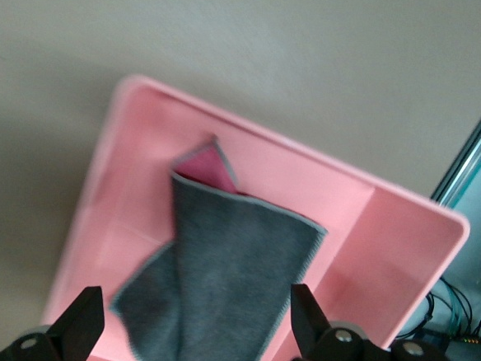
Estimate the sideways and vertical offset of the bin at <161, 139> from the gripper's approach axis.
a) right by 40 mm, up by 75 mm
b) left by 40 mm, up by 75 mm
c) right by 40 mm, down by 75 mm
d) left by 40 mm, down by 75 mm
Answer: b)
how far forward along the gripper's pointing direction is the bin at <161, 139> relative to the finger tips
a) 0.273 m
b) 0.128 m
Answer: b)
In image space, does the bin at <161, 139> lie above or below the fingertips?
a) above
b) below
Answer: a)
